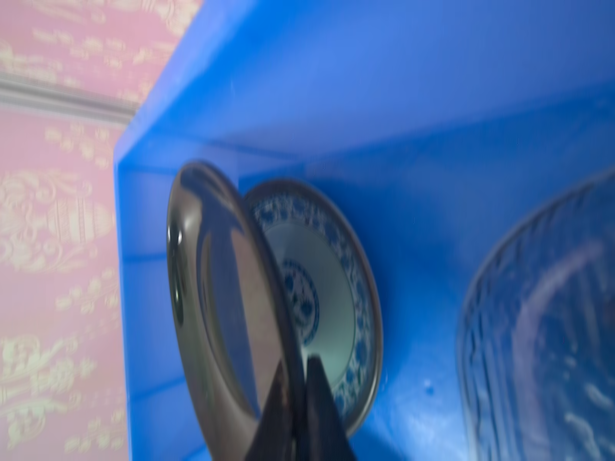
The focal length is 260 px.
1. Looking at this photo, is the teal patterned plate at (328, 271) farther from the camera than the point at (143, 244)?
no
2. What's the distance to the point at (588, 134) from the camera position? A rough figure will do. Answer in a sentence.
The point at (588, 134) appears at a camera distance of 8 centimeters.
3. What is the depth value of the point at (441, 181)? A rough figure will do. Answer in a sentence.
From the lens, the point at (441, 181) is about 11 centimeters away.
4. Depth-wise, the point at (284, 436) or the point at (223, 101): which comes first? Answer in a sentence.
Of the point at (284, 436) and the point at (223, 101), the one in front from the camera's view is the point at (284, 436).
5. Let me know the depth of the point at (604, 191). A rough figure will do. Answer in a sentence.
The range from the camera to the point at (604, 191) is 7 centimeters.
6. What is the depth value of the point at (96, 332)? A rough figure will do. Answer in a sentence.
The image puts the point at (96, 332) at a depth of 51 centimeters.
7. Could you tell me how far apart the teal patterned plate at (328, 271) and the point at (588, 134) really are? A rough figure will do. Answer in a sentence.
The distance from the teal patterned plate at (328, 271) to the point at (588, 134) is 11 centimeters.
